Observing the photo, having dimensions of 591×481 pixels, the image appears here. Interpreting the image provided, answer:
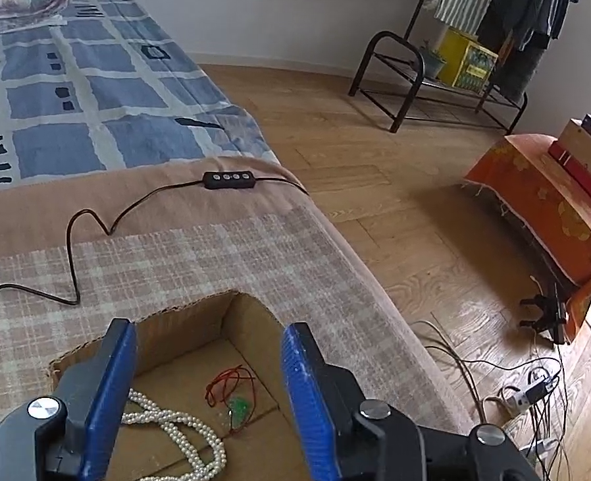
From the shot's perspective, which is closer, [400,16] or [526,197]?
[526,197]

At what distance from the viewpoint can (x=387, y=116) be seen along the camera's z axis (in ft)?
6.079

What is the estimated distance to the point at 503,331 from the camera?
3.499 feet

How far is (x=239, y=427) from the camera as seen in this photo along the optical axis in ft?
0.954

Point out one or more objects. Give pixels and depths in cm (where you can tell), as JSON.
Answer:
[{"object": "wooden floor", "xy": [435, 234], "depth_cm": 127.3}, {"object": "white pearl necklace", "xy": [218, 458]}, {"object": "green pendant", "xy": [241, 413], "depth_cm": 29.5}, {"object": "open cardboard box", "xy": [258, 319], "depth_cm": 31.6}]

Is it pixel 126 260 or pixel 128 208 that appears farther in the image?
pixel 128 208

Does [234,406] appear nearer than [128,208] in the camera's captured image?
Yes

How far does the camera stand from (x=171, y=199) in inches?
17.58

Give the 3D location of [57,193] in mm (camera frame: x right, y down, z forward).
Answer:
(-257, -51, 386)

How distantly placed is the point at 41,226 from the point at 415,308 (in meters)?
0.871

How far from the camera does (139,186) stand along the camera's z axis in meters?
0.442

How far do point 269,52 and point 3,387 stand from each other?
177.6cm

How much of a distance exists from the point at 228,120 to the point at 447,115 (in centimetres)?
202.7

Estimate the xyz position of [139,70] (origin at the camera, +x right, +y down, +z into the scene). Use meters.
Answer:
(-0.293, -0.334, 0.702)

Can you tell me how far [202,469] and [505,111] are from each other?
3.171 metres

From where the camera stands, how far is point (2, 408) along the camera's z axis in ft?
0.734

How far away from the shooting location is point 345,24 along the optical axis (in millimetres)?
1811

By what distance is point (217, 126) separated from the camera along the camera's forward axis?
0.632 metres
